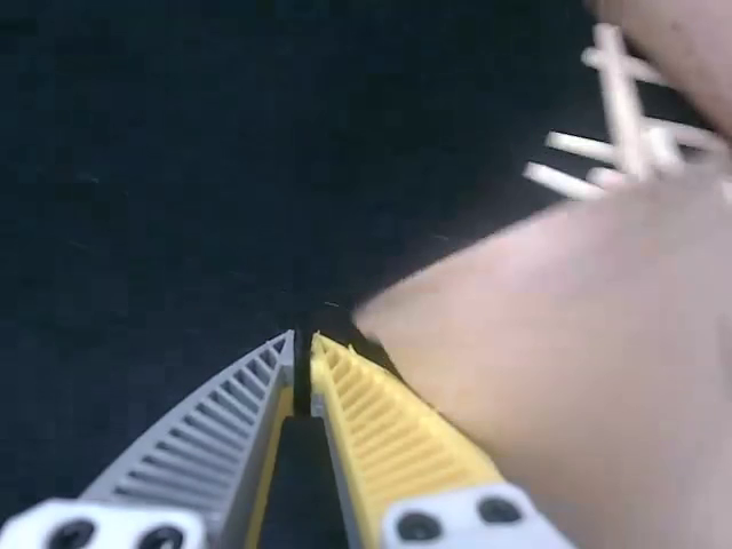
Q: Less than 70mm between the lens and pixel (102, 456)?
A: no
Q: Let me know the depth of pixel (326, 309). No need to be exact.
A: I'd say 152mm.
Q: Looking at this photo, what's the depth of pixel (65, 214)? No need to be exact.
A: Approximately 160mm.
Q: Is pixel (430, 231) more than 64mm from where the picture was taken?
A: yes
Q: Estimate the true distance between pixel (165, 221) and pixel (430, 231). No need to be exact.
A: roughly 80mm
